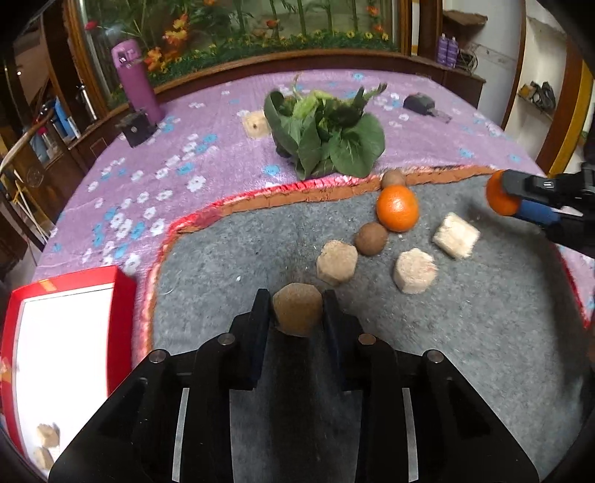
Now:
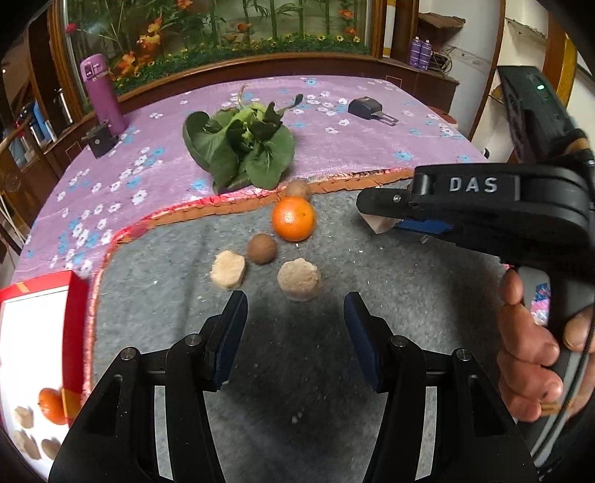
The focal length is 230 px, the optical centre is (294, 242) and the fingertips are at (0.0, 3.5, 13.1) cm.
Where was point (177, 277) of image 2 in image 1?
[273, 272]
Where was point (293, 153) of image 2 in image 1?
[383, 141]
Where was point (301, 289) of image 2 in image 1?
[422, 281]
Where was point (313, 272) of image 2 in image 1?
[431, 262]
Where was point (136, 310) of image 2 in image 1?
[213, 313]
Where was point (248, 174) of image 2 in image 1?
[333, 161]
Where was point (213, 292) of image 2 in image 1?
[318, 288]
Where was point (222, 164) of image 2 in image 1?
[311, 148]
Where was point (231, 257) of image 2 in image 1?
[341, 248]
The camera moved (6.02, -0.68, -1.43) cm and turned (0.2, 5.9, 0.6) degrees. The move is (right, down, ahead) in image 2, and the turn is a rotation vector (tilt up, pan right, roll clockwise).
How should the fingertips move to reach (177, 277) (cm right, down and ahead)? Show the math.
In image 1: (273, 272)
Lens distortion: too large to triangulate
Estimated depth ≈ 16.2 cm
Right of the camera ≈ -9.2 cm
Down from the camera ≈ 2.7 cm
From the fingertips = (right, down, depth) - fingertips = (-9.2, 2.7, 16.2) - (0.0, 3.5, 13.1) = (-9.2, -0.8, 3.1) cm
Between the fingers? no
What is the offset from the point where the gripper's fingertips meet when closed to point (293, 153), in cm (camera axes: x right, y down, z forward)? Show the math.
In image 1: (383, 141)
Lens distortion: too large to triangulate
Estimated depth ≈ 19.9 cm
Right of the camera ≈ -0.1 cm
Down from the camera ≈ -8.2 cm
From the fingertips = (right, down, depth) - fingertips = (-0.1, -8.2, 19.9) - (0.0, 3.5, 13.1) = (-0.1, -11.7, 6.8) cm
Between the fingers? no
